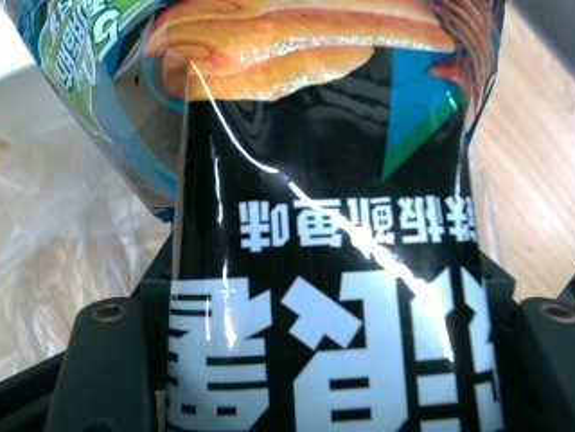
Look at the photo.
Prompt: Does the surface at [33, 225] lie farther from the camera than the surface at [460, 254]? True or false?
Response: true

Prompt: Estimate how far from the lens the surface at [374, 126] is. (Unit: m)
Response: 0.066

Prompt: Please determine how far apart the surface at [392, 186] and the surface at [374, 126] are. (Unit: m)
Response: 0.010

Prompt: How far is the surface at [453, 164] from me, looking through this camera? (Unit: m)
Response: 0.067

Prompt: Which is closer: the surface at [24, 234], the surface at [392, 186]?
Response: surface at [392, 186]

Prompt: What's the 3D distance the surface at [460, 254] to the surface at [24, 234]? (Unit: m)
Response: 0.195

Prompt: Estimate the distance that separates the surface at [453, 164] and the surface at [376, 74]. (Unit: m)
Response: 0.020

